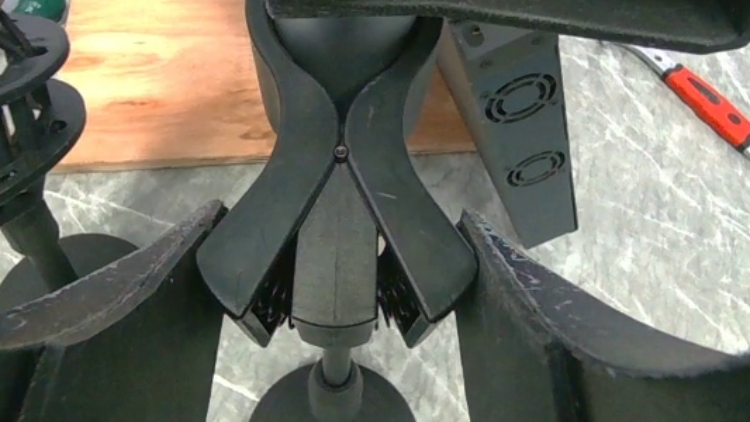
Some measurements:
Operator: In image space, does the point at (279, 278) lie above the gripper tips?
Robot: No.
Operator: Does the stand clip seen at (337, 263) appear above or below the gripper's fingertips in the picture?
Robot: Below.
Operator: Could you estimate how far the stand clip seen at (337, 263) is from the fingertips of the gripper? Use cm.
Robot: Approximately 3.8cm.
